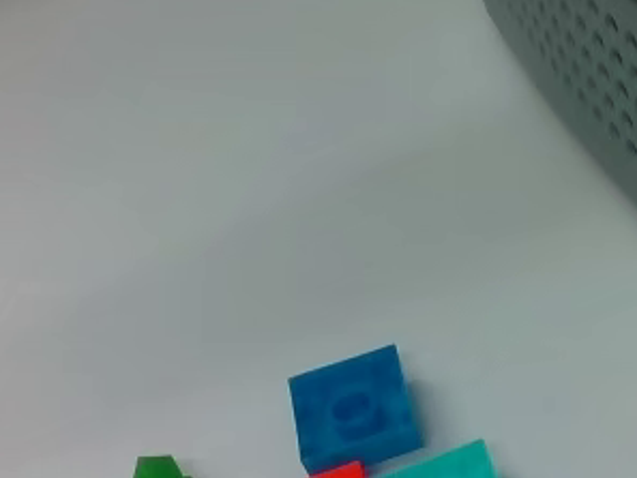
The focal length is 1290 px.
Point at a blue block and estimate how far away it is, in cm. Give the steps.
Pixel: (354, 412)
Endpoints: (297, 430), (408, 397)
Size in the image = √((408 - 297)² + (430 - 397)²) = 116 px
Physical size ≈ 3.1 cm
Distance = focal length · physical size / size in the image = 1290 · 3.1 / 116 = 34.5 cm
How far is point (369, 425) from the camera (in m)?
0.346
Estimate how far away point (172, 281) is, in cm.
42.4
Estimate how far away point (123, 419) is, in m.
0.385
